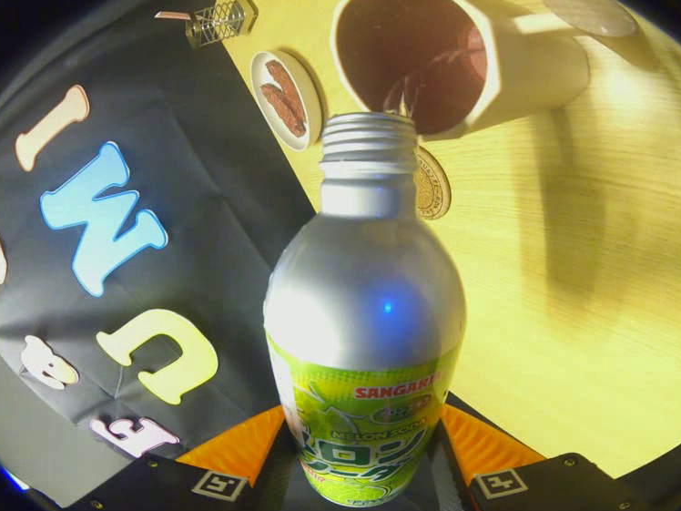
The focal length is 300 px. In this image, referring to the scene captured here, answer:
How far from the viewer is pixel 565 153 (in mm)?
143

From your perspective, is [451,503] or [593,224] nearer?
[451,503]

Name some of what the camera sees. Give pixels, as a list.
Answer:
- pale wooden tabletop [636,250]
- white cup [450,54]

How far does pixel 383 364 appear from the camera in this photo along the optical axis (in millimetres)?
71

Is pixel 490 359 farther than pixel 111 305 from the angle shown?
No

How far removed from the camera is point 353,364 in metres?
0.071

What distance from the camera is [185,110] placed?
570 millimetres

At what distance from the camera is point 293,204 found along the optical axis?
0.698 m

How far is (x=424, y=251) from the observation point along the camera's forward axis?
8.0 centimetres

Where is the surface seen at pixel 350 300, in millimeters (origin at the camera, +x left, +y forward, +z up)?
(-2, 71, -12)

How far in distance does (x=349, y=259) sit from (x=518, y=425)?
22.23 inches

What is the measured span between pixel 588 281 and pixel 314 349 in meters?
0.225

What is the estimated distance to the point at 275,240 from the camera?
2.306 ft

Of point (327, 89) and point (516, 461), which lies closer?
point (516, 461)

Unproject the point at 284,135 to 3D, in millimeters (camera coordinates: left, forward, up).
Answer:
(97, 464, 235)

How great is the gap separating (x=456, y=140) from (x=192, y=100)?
0.663 m

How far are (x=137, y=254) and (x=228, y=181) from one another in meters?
0.298

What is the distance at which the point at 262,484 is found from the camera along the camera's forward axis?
0.224ft
